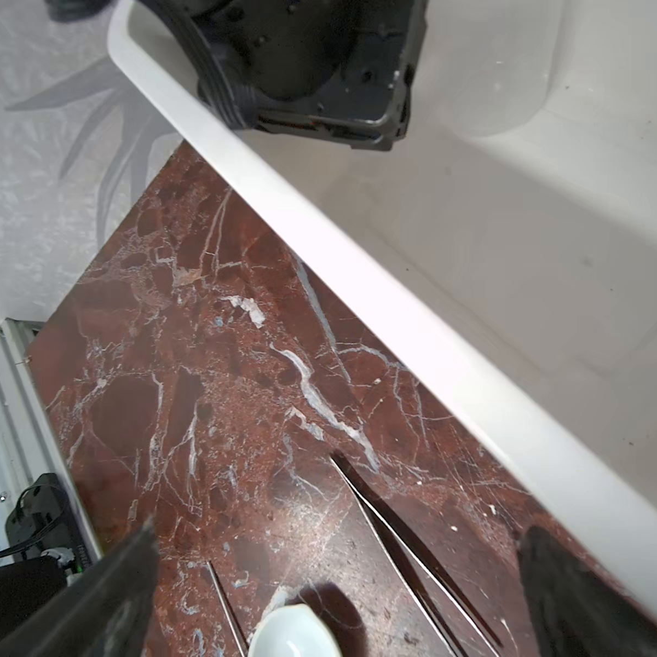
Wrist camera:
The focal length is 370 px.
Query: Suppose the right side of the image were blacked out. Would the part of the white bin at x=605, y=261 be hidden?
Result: Yes
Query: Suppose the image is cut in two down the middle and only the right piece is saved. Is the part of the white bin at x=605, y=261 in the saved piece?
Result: Yes
